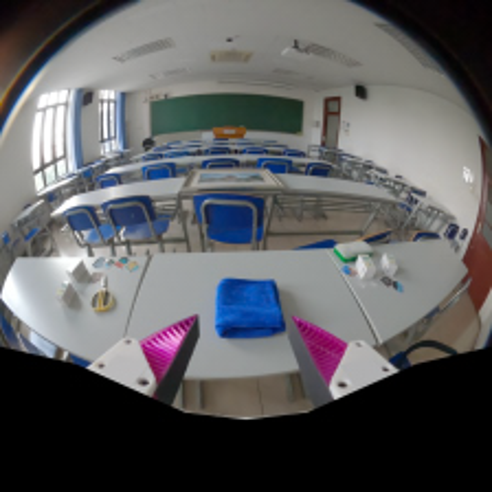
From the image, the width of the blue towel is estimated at 0.14 metres.
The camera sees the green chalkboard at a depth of 5.36 metres.
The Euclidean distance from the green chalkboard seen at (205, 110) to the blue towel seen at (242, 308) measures 7.05 metres.
